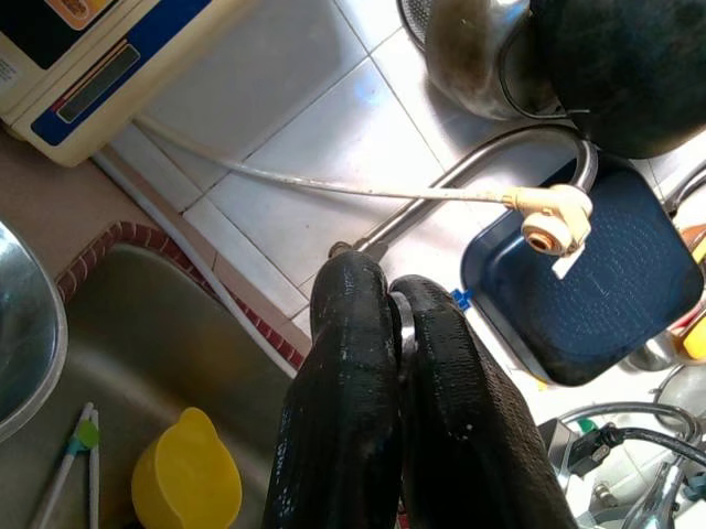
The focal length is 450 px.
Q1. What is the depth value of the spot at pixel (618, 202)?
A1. About 554 mm.

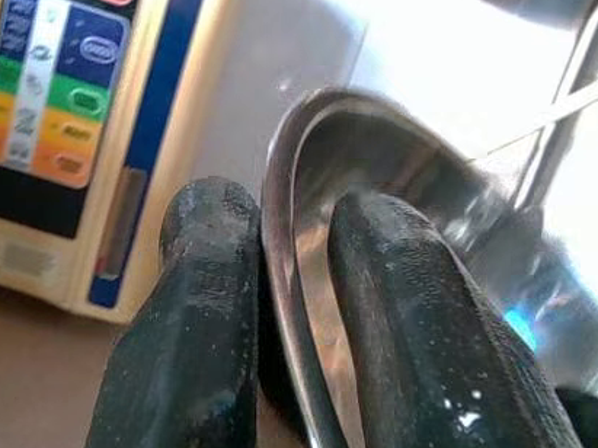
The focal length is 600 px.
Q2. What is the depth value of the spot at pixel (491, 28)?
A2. About 489 mm.

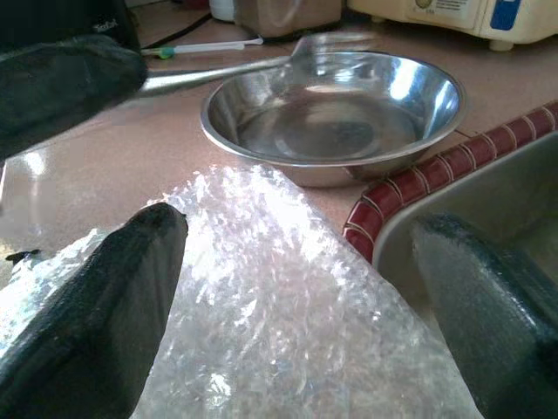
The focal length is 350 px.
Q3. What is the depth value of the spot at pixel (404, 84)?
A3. About 245 mm.

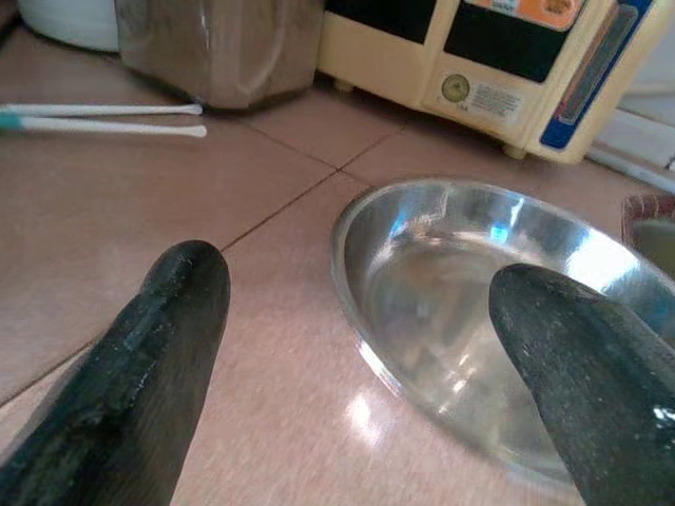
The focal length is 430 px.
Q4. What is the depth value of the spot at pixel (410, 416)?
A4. About 149 mm.

